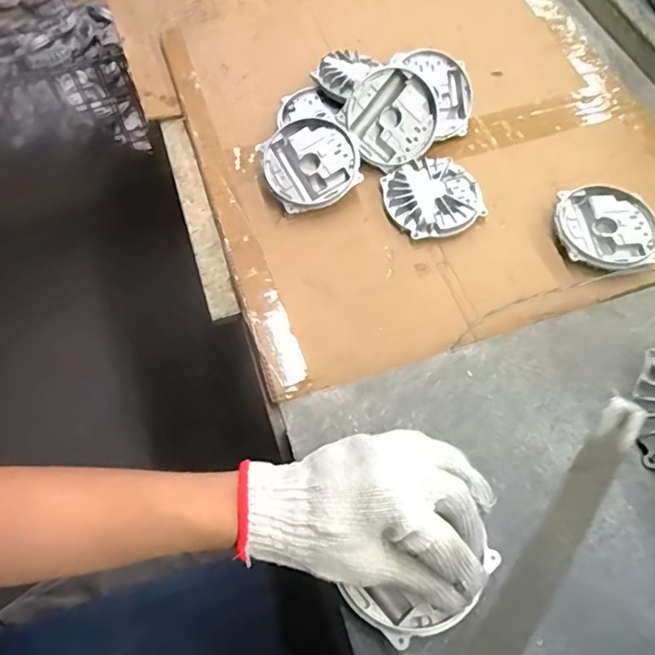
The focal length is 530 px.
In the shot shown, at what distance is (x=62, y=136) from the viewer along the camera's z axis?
1336mm

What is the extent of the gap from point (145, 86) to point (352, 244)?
382mm

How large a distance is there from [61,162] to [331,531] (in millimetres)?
1345

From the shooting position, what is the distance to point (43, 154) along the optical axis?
53.17 inches

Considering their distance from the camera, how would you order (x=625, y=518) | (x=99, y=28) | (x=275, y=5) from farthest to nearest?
(x=99, y=28) > (x=275, y=5) > (x=625, y=518)

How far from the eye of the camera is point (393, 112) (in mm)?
629

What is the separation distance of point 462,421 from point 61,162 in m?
1.305

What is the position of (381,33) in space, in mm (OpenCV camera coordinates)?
(78, -428, 771)

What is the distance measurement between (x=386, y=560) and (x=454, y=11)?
781 millimetres

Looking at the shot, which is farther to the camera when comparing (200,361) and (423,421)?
(200,361)

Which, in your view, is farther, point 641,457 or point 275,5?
point 275,5

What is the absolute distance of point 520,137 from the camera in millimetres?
679

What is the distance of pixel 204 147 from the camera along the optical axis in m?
0.674

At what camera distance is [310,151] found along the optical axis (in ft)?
2.031

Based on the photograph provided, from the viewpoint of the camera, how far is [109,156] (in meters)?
1.345

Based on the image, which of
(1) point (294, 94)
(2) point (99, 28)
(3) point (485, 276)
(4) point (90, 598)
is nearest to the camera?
(4) point (90, 598)

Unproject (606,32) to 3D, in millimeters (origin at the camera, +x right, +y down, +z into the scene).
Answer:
(413, -436, 784)

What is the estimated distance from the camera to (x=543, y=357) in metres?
0.461

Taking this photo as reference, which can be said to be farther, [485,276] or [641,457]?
[485,276]

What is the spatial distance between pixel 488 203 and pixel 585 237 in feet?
0.371

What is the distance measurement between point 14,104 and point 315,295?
3.915ft

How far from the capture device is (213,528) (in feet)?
1.111

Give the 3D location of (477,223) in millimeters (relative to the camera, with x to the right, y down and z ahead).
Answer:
(173, -120, 610)
